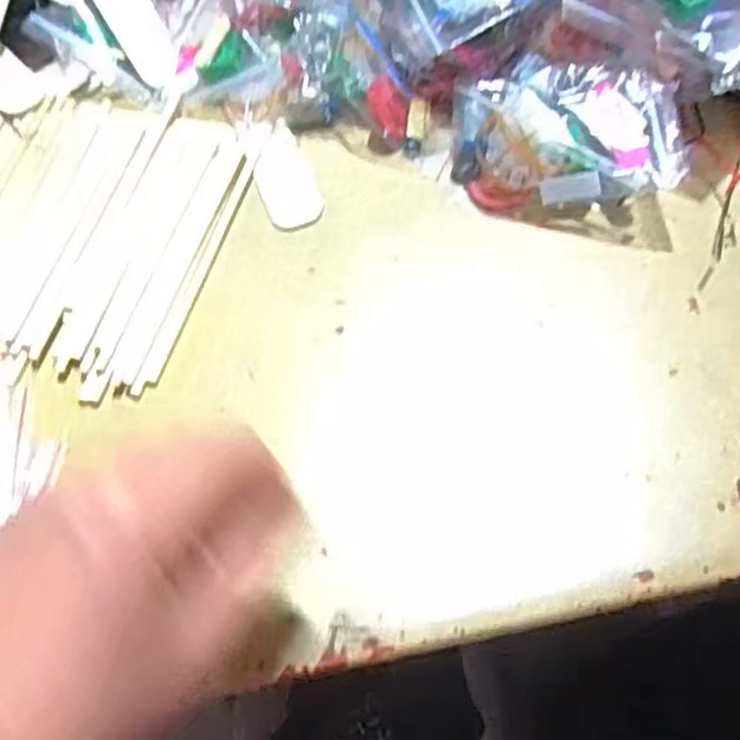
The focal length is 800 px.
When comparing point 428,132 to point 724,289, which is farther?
point 428,132

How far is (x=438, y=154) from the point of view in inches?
16.83

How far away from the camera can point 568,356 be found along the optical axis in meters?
0.365

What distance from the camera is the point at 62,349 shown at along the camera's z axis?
0.381 metres

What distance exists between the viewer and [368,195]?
1.376 ft

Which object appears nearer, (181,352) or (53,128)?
(181,352)

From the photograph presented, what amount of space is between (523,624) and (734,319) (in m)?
0.173

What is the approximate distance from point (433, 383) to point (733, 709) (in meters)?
0.443

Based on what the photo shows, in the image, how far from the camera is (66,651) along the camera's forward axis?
20.2cm

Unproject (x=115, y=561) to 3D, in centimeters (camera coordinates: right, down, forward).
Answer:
(-6.7, 5.0, 20.9)

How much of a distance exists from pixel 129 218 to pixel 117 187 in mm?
22

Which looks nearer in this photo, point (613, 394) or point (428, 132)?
point (613, 394)

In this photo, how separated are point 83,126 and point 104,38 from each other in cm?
6.7

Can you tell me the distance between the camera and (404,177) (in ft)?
1.393

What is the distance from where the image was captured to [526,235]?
0.401 meters

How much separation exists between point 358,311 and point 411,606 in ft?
0.468

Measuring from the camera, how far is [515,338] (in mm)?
373

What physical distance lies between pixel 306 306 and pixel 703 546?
207 mm

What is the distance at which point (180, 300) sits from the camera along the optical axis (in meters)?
0.393

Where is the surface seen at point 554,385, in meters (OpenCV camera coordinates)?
(0.083, 0.007, 0.359)

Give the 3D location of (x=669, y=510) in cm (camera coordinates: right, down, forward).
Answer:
(12.3, 5.8, 32.7)
